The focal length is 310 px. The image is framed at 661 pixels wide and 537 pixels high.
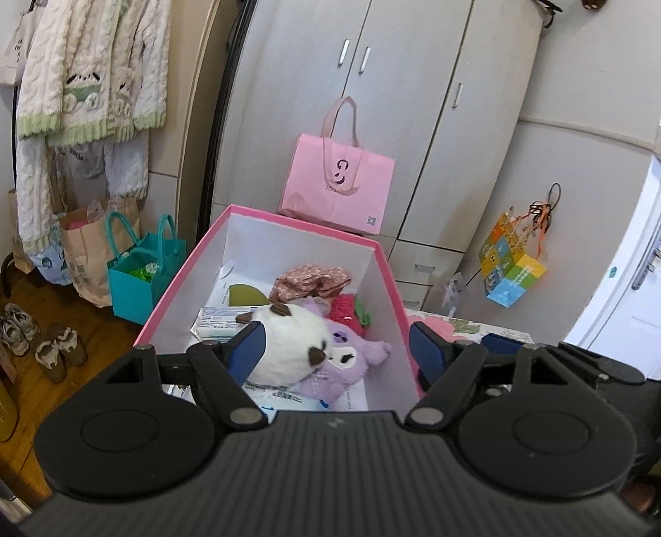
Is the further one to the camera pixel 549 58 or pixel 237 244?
pixel 549 58

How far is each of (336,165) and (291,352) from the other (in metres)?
0.771

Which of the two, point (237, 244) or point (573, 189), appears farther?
point (573, 189)

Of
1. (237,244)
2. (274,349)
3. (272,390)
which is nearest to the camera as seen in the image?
(274,349)

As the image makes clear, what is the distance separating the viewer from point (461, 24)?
2.568ft

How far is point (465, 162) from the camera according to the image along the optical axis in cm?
104.8

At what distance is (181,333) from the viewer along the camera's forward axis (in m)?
0.252

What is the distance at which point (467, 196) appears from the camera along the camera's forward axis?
44.01 inches

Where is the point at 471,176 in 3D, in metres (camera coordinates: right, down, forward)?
(0.526, -0.306, 1.078)

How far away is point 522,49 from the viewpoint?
0.829 m

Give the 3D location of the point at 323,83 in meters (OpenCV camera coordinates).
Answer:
(-0.033, -0.538, 0.857)

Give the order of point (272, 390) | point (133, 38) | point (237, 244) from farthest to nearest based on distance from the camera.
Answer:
1. point (133, 38)
2. point (237, 244)
3. point (272, 390)

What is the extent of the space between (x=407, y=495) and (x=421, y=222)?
3.827 feet

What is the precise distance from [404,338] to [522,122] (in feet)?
3.964

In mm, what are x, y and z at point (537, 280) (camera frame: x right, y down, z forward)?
(635, 78, 813)

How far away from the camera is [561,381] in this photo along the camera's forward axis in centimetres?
6.6

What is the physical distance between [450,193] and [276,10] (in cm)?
89.8

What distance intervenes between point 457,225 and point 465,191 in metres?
0.149

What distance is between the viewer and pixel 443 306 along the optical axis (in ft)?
3.998

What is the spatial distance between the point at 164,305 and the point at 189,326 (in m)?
0.092

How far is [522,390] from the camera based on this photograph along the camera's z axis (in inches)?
2.50

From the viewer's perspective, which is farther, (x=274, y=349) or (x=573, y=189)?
(x=573, y=189)

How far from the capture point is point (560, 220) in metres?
0.759
